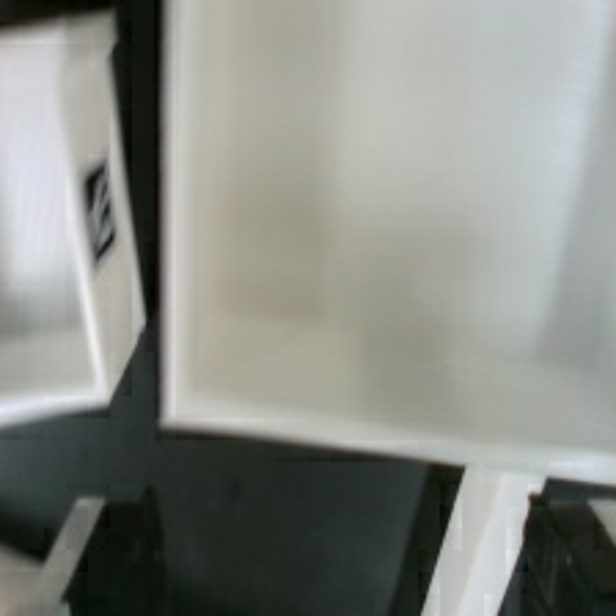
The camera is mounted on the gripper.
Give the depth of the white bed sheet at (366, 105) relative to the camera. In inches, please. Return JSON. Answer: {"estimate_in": null}
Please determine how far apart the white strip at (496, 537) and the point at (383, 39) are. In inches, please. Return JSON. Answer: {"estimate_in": 5.8}
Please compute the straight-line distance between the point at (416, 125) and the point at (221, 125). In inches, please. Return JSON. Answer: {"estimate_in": 3.6}
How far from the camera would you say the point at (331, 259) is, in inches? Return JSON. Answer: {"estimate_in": 8.5}
